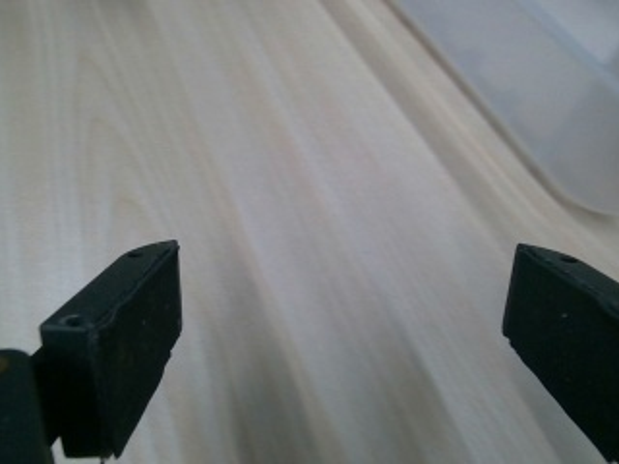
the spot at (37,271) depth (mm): 138
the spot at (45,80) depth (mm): 181
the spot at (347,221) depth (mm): 151
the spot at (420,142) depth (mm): 170
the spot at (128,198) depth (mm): 153
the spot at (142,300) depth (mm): 75
